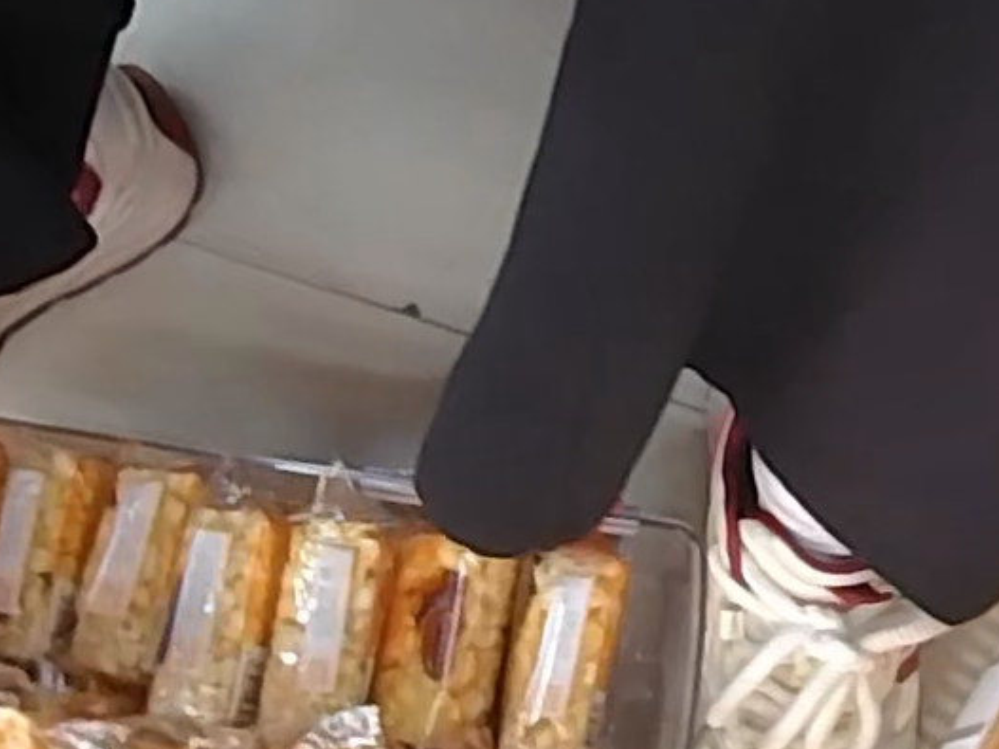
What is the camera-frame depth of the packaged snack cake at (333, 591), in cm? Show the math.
Opposite edges: (333, 472), (290, 745)
True size across the view ≈ 9.5 cm
Size in pixels = √((333 − 290)² + (745 − 472)²) = 276 px
Focal length ≈ 1210 px
Depth = focal length × true size ÷ size in pixels = 1210 × 9.5 ÷ 276 = 41.6 cm
